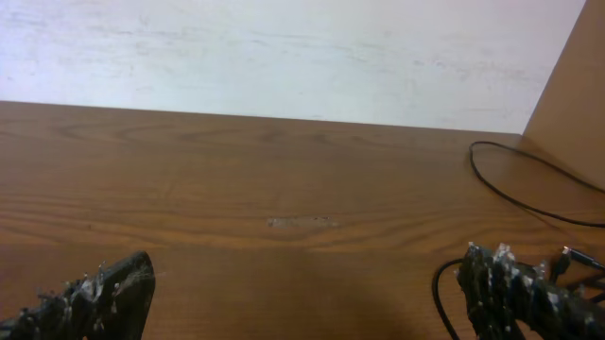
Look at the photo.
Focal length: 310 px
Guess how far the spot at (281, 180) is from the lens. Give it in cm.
43.4 centimeters

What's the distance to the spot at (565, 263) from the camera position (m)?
0.336 meters

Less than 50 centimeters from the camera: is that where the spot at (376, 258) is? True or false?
True

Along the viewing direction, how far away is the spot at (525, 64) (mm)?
590 millimeters

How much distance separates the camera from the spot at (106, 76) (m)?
0.562 meters

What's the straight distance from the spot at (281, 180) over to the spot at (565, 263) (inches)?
13.6 inches

